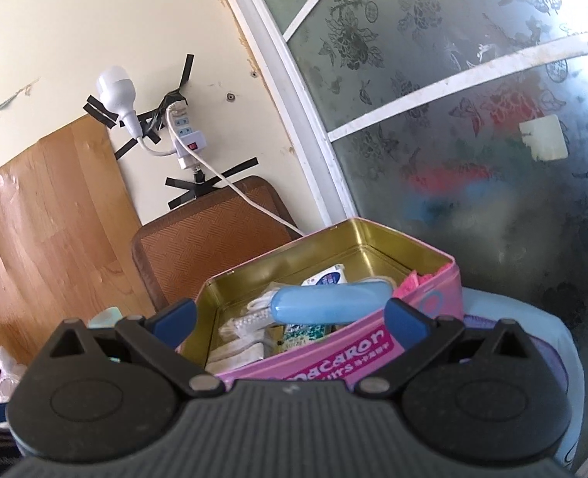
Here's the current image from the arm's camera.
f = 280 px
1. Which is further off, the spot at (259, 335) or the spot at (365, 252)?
the spot at (365, 252)
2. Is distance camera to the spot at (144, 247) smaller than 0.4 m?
no
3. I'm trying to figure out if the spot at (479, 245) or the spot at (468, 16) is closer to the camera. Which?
It looks like the spot at (468, 16) is nearer.
